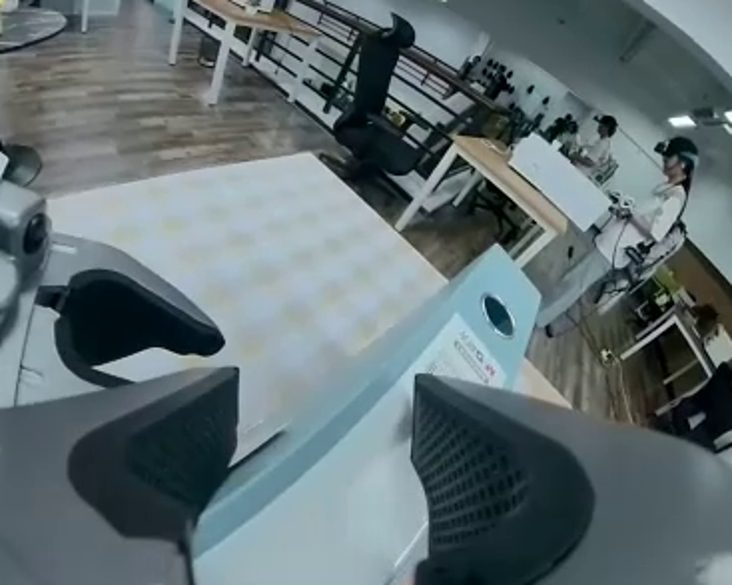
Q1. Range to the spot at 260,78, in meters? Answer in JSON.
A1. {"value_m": 2.59}

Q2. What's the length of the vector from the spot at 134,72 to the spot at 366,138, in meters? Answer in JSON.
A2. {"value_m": 2.15}

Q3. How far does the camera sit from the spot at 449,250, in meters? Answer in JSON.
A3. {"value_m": 2.23}

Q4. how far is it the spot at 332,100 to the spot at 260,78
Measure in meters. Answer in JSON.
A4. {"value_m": 0.99}

